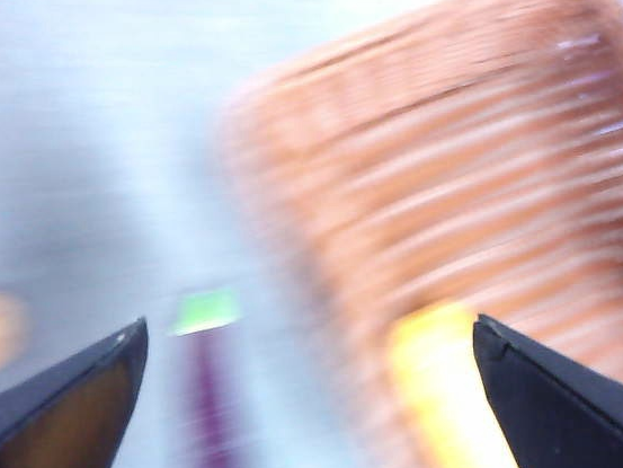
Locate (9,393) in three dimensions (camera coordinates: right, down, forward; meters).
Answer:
(-0.052, 0.027, 0.089)

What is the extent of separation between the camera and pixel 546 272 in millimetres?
335

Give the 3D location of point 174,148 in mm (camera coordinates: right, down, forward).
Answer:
(-121, -76, 451)

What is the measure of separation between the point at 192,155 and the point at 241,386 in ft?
0.672

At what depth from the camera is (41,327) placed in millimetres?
347

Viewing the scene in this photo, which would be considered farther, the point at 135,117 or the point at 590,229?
the point at 135,117

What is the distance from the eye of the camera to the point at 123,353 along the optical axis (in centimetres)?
11.0

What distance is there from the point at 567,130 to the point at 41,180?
379mm

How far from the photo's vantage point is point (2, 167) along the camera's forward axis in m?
0.384

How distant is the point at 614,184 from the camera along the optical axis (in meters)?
0.337

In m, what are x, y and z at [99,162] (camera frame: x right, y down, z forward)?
(-0.172, -0.058, 0.417)

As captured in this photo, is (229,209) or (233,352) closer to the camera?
(233,352)

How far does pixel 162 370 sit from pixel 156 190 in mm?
150

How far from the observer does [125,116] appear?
446mm

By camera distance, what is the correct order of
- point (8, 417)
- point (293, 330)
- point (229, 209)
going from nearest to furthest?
point (8, 417) < point (293, 330) < point (229, 209)

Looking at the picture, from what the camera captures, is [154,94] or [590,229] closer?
[590,229]

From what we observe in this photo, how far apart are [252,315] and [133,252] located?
105mm

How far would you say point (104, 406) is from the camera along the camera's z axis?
10.2cm

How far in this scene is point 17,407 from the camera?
0.086 meters

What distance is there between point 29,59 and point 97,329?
9.52 inches

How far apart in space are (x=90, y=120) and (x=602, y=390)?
43.2cm

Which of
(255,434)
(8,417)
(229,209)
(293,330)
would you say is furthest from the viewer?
(229,209)

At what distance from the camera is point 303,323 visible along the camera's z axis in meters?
0.421
